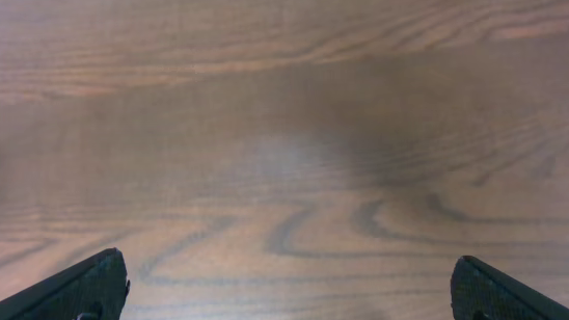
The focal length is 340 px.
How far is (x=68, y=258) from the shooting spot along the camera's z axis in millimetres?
354

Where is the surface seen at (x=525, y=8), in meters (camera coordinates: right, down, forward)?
(0.310, -0.194, 0.425)

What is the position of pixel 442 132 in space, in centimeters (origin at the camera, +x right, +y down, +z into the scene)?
(17.7, -3.1, 37.4)

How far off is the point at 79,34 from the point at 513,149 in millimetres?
561

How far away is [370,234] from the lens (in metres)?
0.342

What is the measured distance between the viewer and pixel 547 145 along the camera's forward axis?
36.1 centimetres

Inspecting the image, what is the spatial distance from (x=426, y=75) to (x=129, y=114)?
36.2 cm

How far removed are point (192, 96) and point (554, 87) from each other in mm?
427

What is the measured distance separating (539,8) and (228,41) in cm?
40.0

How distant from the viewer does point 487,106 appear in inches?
15.03

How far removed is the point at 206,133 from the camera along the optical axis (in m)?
0.393

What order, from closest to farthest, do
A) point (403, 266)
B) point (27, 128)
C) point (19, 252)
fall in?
point (403, 266)
point (19, 252)
point (27, 128)

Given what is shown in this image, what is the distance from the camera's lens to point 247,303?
0.327 metres

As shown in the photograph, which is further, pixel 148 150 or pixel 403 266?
pixel 148 150

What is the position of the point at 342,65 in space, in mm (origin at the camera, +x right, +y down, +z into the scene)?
(71, -115, 412)

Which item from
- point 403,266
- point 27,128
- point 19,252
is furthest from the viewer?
point 27,128

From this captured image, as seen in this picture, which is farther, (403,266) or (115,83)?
(115,83)

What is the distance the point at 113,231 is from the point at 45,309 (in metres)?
0.328

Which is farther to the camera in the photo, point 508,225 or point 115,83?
point 115,83

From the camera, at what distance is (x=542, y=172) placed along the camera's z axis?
352 mm

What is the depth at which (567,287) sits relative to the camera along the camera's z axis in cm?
31.3

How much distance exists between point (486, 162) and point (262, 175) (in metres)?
0.243

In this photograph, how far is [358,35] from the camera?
427mm
